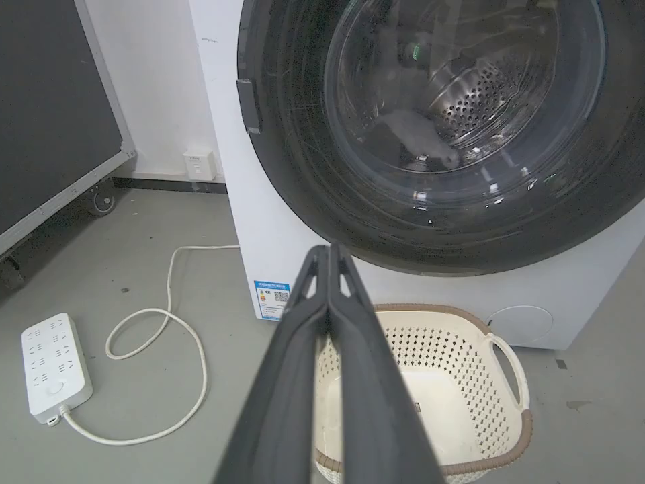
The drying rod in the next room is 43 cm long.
Q: Could you estimate how far point (x=101, y=19) is from the camera in mm? Tell me briefly.
A: The range from the camera to point (x=101, y=19) is 966 millimeters.
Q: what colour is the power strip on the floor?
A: white
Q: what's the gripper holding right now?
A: nothing
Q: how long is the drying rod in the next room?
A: The drying rod is 43 cm long.
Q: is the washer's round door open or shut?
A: shut
